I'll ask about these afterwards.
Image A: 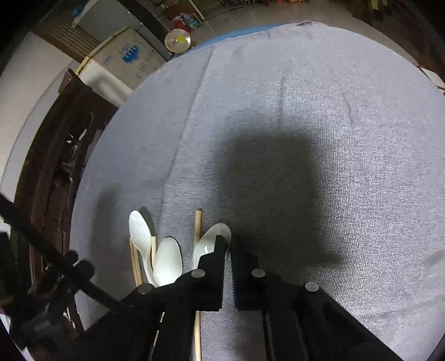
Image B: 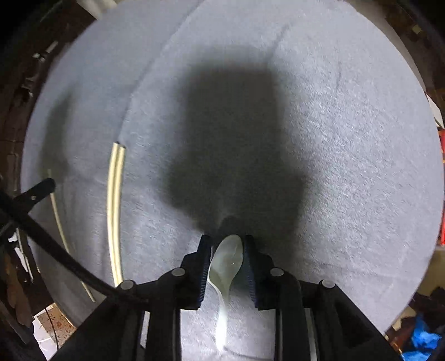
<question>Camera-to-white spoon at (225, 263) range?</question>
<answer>4.4 inches.</answer>
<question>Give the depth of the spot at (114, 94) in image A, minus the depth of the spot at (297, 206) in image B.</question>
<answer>36.9 inches.</answer>
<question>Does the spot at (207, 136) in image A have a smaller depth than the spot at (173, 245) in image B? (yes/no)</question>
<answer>No.</answer>
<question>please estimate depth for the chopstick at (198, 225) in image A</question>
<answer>5.5 inches.</answer>
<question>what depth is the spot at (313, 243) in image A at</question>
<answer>4.0 inches.</answer>
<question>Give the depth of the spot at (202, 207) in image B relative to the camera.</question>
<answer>4.7 inches.</answer>
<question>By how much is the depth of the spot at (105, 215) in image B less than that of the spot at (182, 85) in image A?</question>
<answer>3.8 inches.</answer>
